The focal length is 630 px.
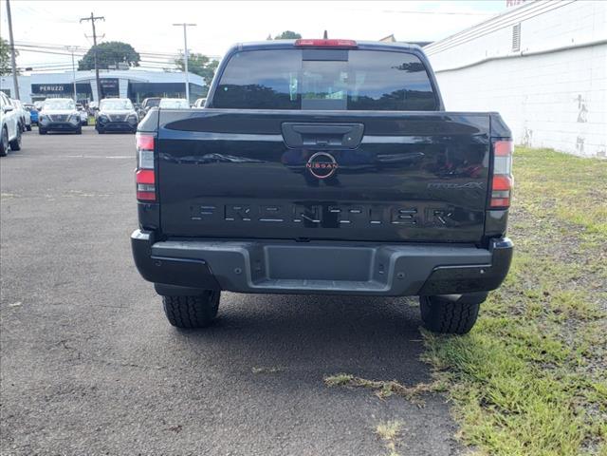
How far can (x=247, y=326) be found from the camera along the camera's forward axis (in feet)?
14.6

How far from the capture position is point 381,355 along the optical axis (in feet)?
12.8

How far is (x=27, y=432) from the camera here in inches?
119

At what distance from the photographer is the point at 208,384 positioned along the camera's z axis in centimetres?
353

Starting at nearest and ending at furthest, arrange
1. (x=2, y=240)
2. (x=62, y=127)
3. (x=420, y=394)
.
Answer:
(x=420, y=394)
(x=2, y=240)
(x=62, y=127)

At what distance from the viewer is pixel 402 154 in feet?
10.8

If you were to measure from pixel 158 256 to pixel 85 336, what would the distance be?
3.91 feet

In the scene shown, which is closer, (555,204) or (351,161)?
(351,161)

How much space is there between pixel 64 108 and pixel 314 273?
28215mm

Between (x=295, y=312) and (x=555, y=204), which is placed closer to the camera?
(x=295, y=312)

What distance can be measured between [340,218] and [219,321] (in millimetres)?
1575

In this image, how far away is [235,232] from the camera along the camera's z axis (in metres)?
3.42

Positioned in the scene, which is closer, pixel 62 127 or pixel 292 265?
pixel 292 265

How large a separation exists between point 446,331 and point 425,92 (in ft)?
5.81

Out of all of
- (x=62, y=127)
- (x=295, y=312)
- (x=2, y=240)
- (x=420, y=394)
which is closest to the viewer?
(x=420, y=394)

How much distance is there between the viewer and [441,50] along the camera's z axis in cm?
2634

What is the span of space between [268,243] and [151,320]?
158cm

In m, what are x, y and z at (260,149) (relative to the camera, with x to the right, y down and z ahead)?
(-0.23, -0.41, 3.33)

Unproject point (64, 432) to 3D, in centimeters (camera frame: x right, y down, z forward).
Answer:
(-115, 98, 302)

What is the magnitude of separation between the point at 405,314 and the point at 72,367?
2.33m

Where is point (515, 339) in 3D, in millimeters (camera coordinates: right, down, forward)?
(1365, 717, 4051)

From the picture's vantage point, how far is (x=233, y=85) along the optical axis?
4.62 metres

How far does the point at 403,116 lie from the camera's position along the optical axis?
10.8 feet
